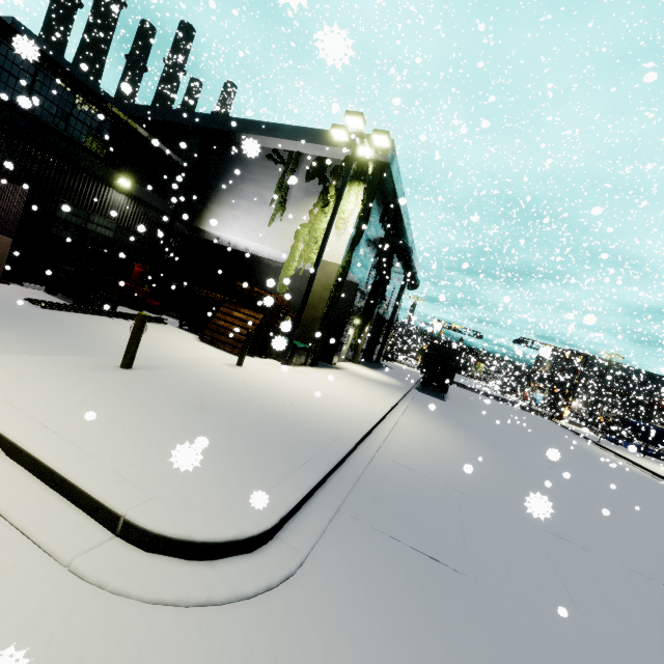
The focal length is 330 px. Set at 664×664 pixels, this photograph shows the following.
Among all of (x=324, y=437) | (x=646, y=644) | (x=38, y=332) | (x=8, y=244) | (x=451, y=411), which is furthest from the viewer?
(x=451, y=411)

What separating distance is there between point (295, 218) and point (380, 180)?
450 centimetres

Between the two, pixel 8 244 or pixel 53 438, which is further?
pixel 8 244

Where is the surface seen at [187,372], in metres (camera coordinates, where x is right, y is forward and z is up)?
(-3.43, 7.86, -0.97)

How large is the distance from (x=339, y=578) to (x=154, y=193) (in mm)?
17931

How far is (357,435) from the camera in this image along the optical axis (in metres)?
7.40

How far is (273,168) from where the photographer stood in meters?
17.2

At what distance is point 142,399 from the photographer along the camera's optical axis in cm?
547

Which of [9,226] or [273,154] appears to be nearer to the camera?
[9,226]

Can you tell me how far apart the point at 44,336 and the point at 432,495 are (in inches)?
353

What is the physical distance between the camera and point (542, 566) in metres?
5.02

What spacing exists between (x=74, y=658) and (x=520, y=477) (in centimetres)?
1070

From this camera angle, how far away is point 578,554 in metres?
5.89

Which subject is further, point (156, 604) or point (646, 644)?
point (646, 644)

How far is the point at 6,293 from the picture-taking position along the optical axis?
410 inches

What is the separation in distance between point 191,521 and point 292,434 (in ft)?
10.5

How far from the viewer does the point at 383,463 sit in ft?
23.3

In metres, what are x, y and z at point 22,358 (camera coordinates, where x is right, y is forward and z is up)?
(-5.12, 5.49, -0.44)

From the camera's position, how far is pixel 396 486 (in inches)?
243

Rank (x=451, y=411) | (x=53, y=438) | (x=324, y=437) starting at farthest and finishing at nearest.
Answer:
(x=451, y=411) → (x=324, y=437) → (x=53, y=438)

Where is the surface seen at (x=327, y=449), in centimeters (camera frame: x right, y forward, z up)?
(-8, 596, -211)

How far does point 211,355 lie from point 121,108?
18.0m

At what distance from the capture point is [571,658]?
3.38 metres
